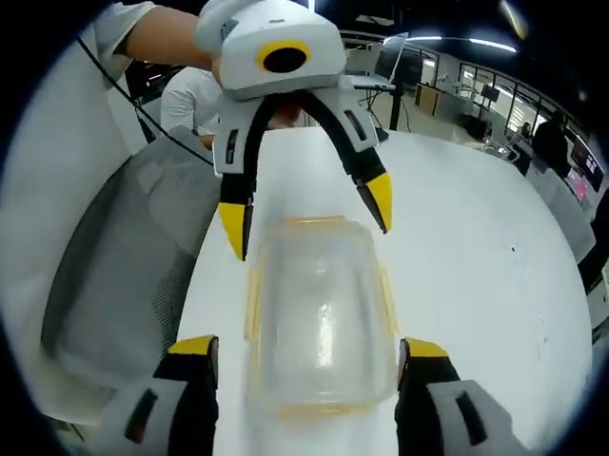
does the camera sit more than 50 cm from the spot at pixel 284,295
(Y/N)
N

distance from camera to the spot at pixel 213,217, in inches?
12.8

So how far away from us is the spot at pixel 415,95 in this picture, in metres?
3.565

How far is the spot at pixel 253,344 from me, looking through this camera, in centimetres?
19.7

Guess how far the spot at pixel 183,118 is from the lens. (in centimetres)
59.9

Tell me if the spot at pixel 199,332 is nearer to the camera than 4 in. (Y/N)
N

